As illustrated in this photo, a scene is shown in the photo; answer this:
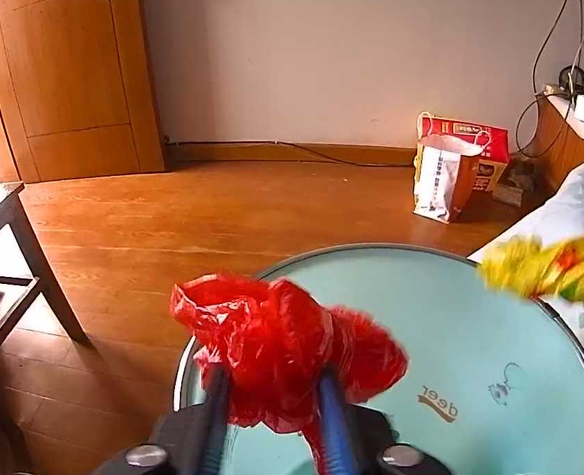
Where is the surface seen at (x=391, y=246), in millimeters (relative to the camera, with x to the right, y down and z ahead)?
(66, 6, 279)

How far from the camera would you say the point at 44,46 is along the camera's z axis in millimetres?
1420

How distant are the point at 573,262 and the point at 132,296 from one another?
45.39 inches

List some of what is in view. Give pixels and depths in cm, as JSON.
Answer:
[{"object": "crumpled red plastic bag", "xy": [287, 345], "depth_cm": 11.4}, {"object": "yellow bag", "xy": [578, 270], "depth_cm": 14.6}, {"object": "round light-blue basin", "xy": [501, 370], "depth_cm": 26.0}]

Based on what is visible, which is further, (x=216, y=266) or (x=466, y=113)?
(x=466, y=113)

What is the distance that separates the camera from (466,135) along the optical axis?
142.9cm

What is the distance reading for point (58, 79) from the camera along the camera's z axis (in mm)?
1512

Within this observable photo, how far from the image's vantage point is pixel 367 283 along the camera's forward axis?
11.27 inches

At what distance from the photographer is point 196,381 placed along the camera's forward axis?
0.629 ft

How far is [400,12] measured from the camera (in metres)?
1.42

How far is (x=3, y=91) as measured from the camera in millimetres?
1532

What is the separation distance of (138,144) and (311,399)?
175.3 centimetres

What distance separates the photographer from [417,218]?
4.731 ft

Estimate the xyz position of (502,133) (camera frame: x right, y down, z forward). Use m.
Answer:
(0.786, -0.397, 1.429)

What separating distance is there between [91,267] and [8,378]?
464 millimetres

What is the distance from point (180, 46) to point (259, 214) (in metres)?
0.77

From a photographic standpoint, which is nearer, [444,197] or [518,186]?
[444,197]

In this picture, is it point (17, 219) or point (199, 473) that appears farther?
point (17, 219)
